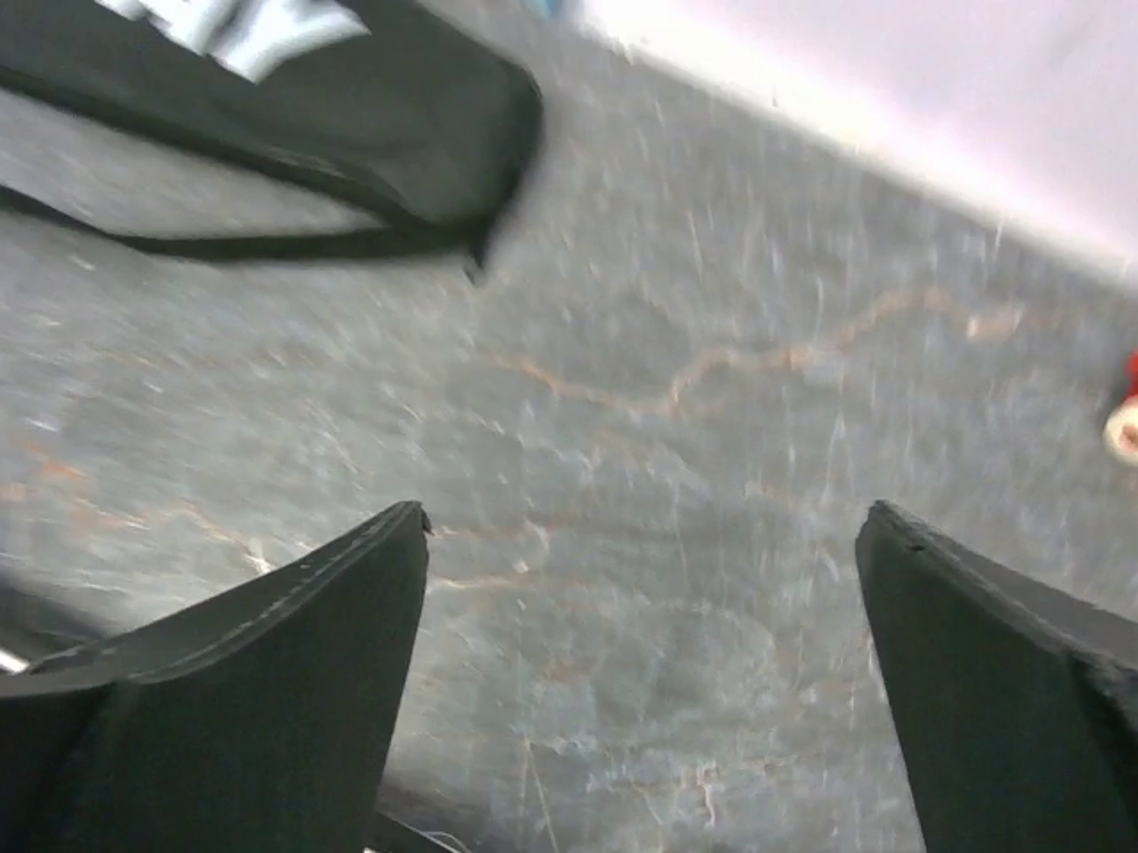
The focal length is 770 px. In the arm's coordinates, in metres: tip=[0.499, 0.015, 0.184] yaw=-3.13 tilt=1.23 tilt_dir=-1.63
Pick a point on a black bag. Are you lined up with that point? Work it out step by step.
Black bag: pixel (342, 96)
Going straight down, the gripper lands at: (566, 609)
Offset right in the image ≈ -0.107 m
Offset up in the image ≈ 0.211 m
Image right, in the arm's axes = (cos(yaw), sin(yaw)) = (cos(-3.13), sin(-3.13)) = (-1.000, -0.012)
Image up, in the arm's axes = (-sin(yaw), cos(yaw)) = (0.012, -1.000)
Move = offset right × image right + offset up × image up = -0.107 × (-1.000, -0.012) + 0.211 × (0.012, -1.000) = (0.110, -0.210) m
Goal = tip + move = (0.499, 0.015) + (0.110, -0.210) = (0.609, -0.195) m
Length of the move = √(0.110² + (-0.210)²) = 0.237 m
Lined up (within 0.02 m)? 0.237 ≥ 0.02, so no
